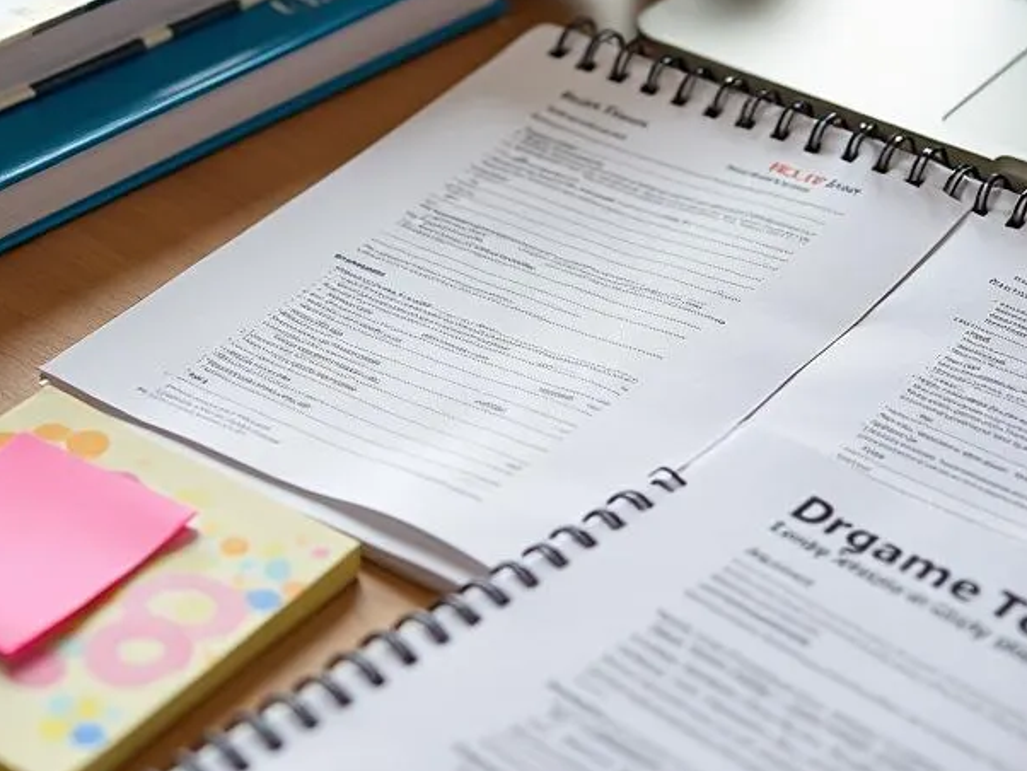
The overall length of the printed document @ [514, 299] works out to 28 centimetres.
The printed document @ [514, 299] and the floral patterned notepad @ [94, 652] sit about 20 centimetres from each other.
